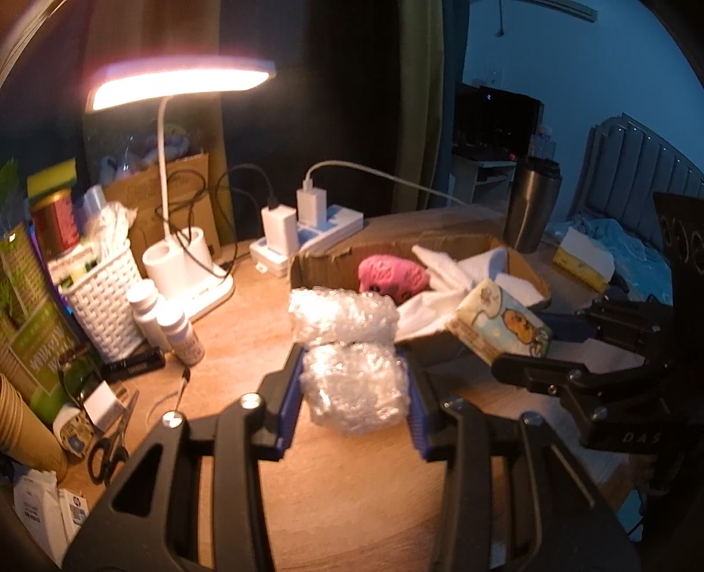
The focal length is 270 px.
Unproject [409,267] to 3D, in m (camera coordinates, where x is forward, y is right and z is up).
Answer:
(0.282, 0.064, 0.017)

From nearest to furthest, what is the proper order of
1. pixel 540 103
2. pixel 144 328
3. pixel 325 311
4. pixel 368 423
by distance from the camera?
pixel 368 423 < pixel 325 311 < pixel 144 328 < pixel 540 103

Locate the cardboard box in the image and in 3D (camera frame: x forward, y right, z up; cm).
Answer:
(325, 260), at (28.5, -2.6, 2.5)

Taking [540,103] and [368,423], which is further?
[540,103]

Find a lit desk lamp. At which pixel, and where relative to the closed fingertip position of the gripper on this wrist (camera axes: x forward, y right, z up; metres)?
(175, 84), offset (-0.009, -0.124, 0.177)

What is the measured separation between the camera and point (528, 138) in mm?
1254

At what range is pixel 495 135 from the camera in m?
1.397

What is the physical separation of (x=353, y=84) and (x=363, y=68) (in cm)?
8.3

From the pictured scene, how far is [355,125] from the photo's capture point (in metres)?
0.841

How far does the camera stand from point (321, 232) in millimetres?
403

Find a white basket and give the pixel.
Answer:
(100, 299)

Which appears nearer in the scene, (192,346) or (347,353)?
(347,353)

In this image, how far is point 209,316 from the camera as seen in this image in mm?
297

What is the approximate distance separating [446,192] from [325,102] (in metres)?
0.663

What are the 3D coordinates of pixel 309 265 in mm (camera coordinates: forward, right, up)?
(283, -43, 20)

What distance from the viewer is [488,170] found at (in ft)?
3.959

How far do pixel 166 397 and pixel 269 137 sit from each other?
2.378 ft

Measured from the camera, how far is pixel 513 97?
1.186 m

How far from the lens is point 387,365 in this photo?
10.0 centimetres

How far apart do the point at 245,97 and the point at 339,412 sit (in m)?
0.787
